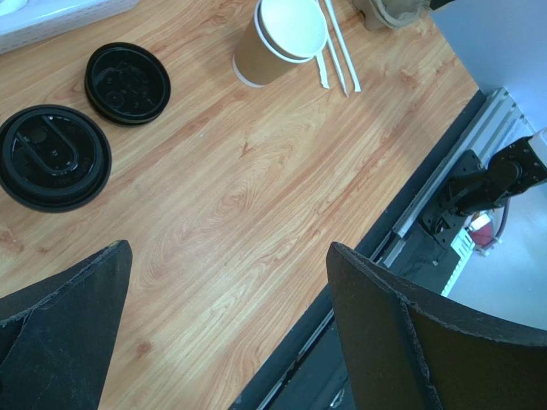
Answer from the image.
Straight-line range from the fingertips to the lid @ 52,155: 0.208 meters.
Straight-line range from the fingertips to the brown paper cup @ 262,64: 0.354 meters.
